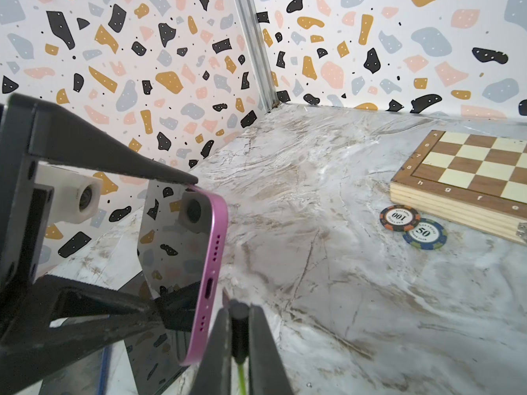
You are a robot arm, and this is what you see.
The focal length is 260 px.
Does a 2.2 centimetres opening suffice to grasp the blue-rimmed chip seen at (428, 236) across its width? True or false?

False

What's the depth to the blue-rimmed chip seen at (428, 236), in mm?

The depth is 275 millimetres.

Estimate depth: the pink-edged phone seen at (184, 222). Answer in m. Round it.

It's roughly 0.14 metres from the lens.

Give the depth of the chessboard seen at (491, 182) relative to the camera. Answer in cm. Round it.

Approximately 27 centimetres.

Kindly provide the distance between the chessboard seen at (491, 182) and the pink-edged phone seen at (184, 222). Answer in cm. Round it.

Straight line: 31 centimetres.

